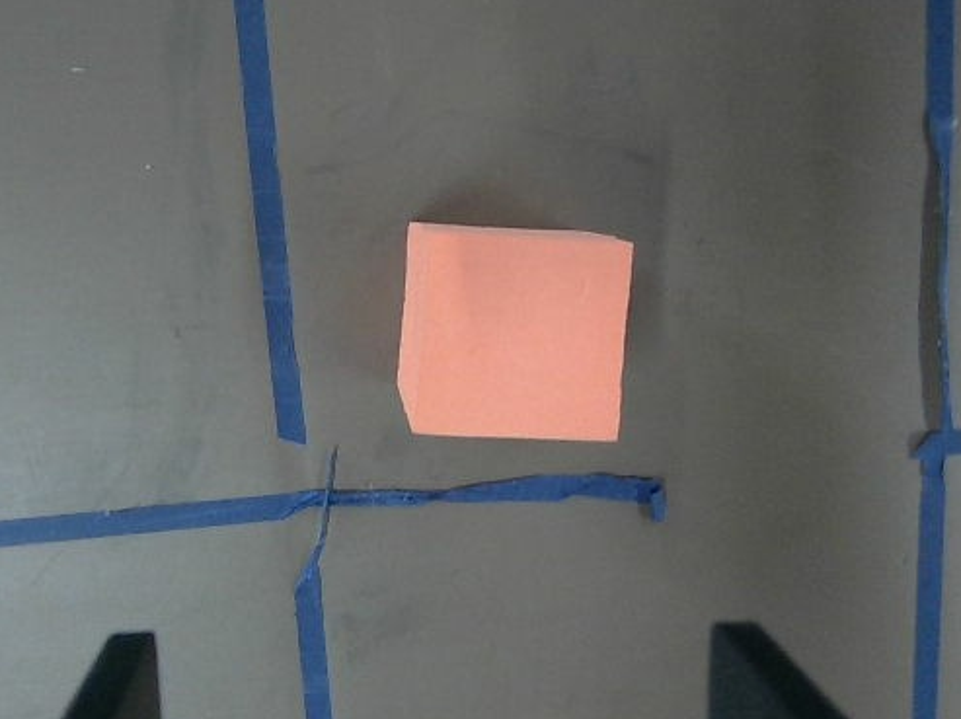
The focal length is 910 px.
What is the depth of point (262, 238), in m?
0.313
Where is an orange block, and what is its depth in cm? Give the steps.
Position in the image: (515, 310)
Endpoints: (506, 437), (521, 230)
Size in pixels = √((521 - 506)² + (437 - 230)²) = 208 px
True size ≈ 6.2 cm
Distance = focal length × true size / size in pixels = 910 × 6.2 / 208 = 27.1 cm
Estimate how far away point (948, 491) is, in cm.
33.8
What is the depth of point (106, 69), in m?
0.301
